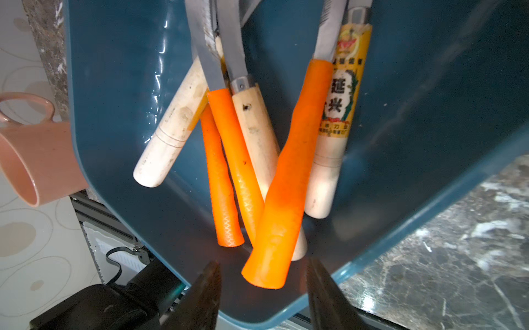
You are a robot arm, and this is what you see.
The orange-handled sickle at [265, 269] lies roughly 35 millimeters from the fingertips.
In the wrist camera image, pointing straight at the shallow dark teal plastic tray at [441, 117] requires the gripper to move up.
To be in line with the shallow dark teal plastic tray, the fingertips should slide 97 millimeters right.
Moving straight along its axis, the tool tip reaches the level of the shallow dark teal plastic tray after 39 millimeters.
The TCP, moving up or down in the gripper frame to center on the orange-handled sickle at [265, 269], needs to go 29 millimeters down.
